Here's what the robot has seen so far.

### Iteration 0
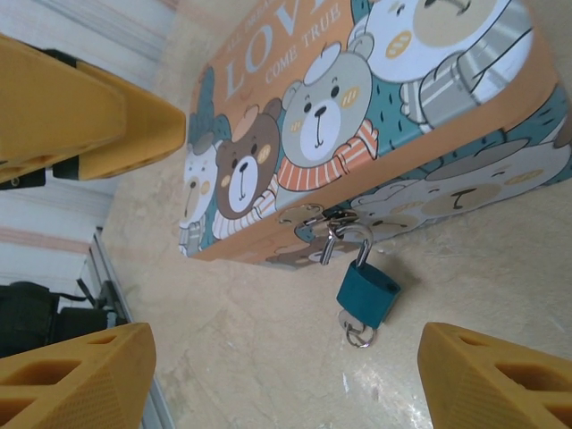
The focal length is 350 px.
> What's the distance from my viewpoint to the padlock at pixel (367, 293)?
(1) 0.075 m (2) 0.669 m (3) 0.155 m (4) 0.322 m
3
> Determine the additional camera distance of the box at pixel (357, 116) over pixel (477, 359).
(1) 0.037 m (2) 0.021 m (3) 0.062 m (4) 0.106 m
1

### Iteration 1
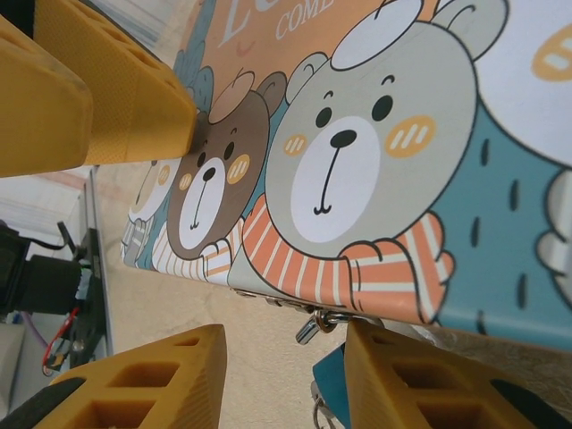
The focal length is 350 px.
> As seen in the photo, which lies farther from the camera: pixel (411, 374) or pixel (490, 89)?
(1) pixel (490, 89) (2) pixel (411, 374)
2
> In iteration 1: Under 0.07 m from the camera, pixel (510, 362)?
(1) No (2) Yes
1
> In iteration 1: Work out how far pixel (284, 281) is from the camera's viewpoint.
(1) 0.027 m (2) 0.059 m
2
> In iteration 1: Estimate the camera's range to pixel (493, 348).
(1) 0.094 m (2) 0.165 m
1
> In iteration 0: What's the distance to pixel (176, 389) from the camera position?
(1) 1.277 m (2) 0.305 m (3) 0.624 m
2
